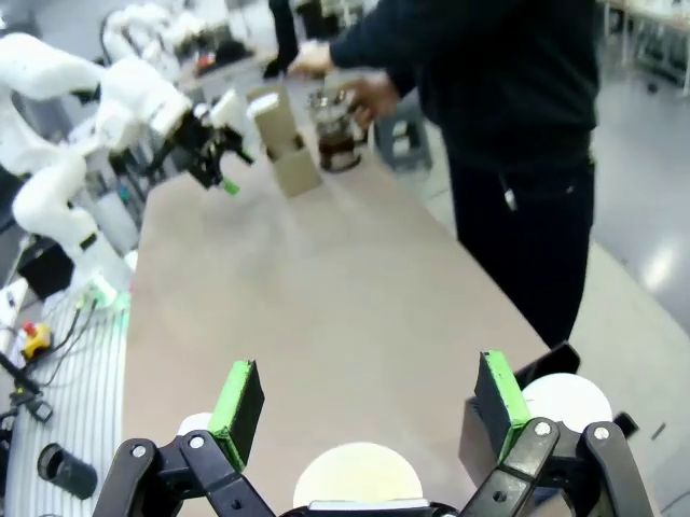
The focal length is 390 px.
(1) How far back from the lens is the point at (55, 183)? Report lengths in mm.
Solution: Roughly 726 mm from the viewpoint.
(2) Less than 2000 mm from the camera: is that where the dark drink @ (337, 150) is? (yes/no)
Solution: Yes
(3) What's the distance from my viewpoint to the carrier @ (281, 139)? Report lengths in mm.
Solution: It's 836 mm away.
(4) Which is nearer to us in this shot, the point at (634, 361) or the point at (122, 327)?
Solution: The point at (122, 327), it seems.
(5) I want the one farther from the camera, the point at (93, 122) or the point at (135, 52).
Solution: Farther: the point at (93, 122)
(6) Estimate how far from the lens the point at (601, 138) is. Report lengths in mm.
Solution: 2350 mm or so.
